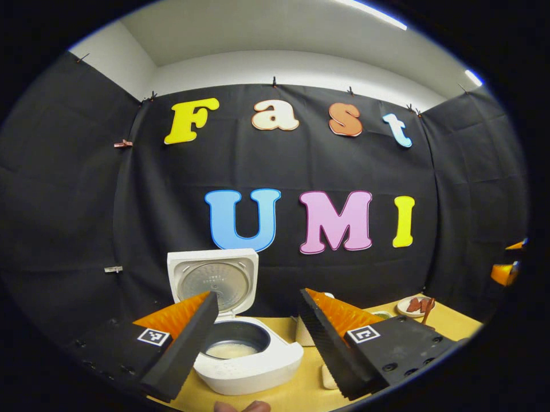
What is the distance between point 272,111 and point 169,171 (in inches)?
24.16

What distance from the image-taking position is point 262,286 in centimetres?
72.4

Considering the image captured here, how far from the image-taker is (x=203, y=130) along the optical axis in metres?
0.786

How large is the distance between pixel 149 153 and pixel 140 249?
0.566 m

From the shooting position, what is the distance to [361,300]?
28.47 inches

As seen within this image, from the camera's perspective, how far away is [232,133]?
2.602 ft

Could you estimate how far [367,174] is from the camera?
799 millimetres

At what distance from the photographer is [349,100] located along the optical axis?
850mm

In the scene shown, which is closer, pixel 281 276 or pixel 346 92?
pixel 281 276

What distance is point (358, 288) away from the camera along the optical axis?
731 mm

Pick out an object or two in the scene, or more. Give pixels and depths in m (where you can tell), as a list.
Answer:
- dark pot (233,348): 0.376 m
- white rice cooker (252,367)

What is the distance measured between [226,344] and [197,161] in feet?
2.756

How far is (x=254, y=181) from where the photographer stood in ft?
2.542

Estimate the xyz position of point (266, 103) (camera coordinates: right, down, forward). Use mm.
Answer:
(-26, -608, 824)

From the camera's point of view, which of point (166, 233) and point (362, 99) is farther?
point (362, 99)

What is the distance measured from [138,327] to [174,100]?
3.931ft

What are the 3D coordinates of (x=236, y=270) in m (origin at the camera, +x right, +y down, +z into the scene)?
(-0.097, 0.194, 0.445)

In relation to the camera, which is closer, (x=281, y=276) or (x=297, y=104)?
(x=281, y=276)
